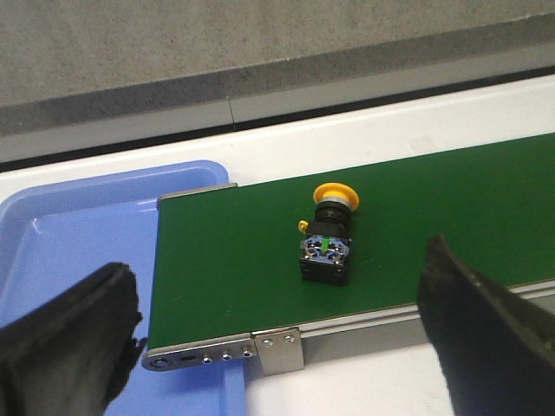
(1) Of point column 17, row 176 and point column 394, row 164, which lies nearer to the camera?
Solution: point column 394, row 164
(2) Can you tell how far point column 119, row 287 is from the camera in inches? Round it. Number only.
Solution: 4
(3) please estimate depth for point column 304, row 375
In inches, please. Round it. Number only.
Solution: 14
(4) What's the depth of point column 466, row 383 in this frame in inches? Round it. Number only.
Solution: 3
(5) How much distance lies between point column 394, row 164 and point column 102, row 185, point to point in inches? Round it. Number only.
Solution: 13
